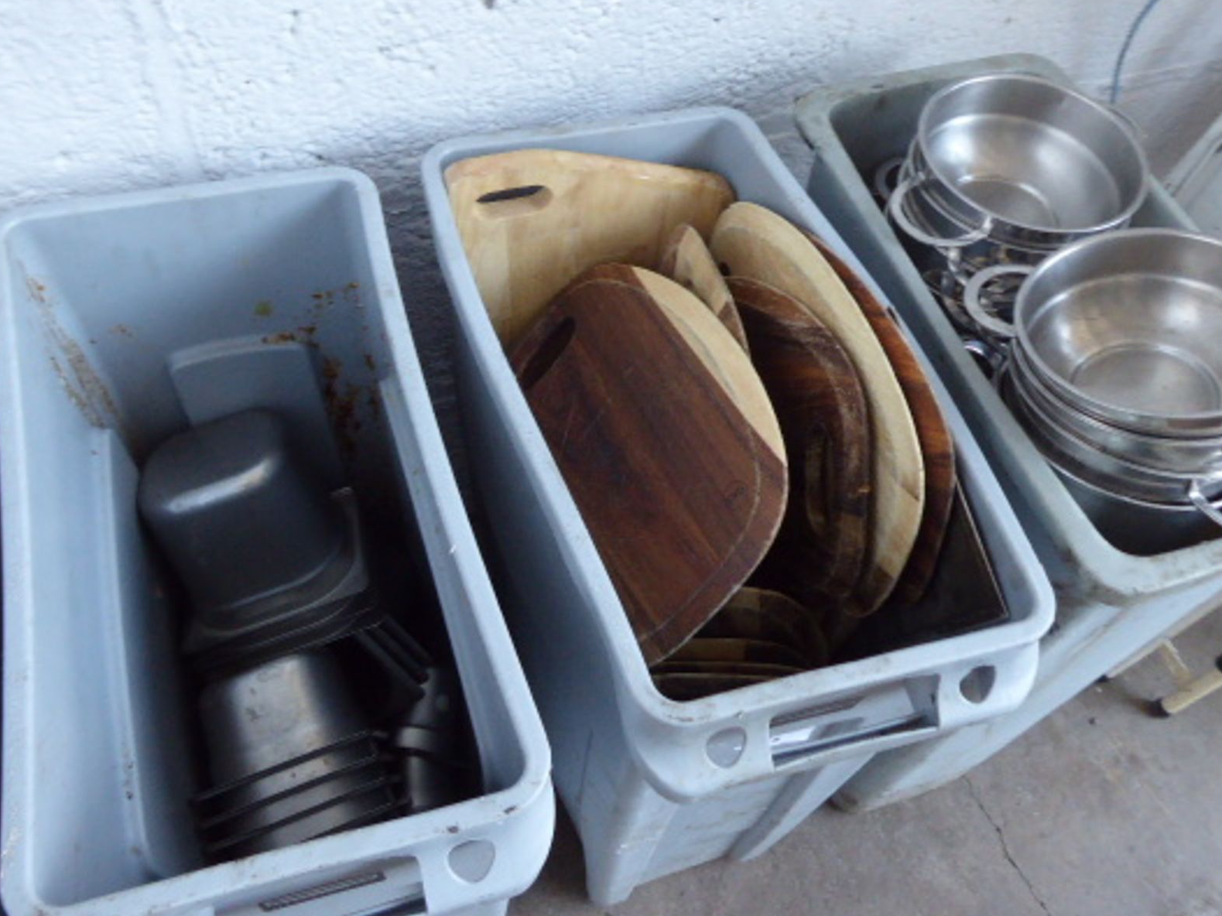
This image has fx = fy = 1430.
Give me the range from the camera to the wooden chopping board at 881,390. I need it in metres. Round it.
1.08 meters
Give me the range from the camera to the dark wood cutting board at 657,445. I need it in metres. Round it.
1.14 meters
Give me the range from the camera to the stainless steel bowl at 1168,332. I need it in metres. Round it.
1.25 meters
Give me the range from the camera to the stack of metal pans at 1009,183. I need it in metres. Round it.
1.40 meters
